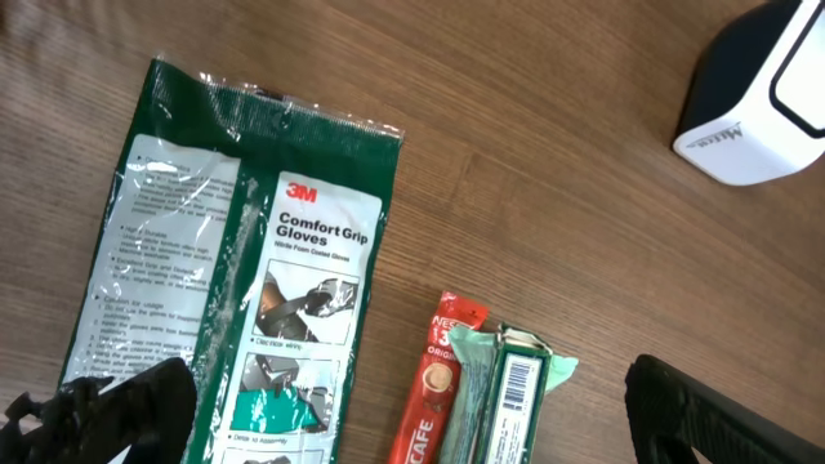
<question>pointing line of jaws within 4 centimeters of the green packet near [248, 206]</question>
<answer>Nope.</answer>
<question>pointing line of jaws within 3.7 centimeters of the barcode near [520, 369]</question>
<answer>Nope.</answer>
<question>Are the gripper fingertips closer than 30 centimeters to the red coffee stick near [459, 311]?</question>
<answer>Yep.</answer>
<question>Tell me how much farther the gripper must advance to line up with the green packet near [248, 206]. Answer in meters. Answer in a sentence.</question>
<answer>Ignoring sideways offset, the green packet near [248, 206] is ahead of the fingertips along the gripper's pointing direction by 0.126 meters.</answer>
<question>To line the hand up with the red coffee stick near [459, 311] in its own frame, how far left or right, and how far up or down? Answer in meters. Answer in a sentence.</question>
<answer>The alignment correction needed for the red coffee stick near [459, 311] in the end effector's frame is 0.028 meters to the right and 0.083 meters down.</answer>
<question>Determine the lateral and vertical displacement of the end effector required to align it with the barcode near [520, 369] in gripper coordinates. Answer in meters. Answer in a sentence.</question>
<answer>In the gripper's frame, pointing the fingers straight at the barcode near [520, 369] calls for a shift of 0.052 meters to the right and 0.075 meters down.</answer>
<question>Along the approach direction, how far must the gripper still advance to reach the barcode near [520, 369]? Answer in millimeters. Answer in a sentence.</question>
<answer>Depth-wise, along the approach, the barcode near [520, 369] lies in front of the fingers by 81 millimeters.</answer>
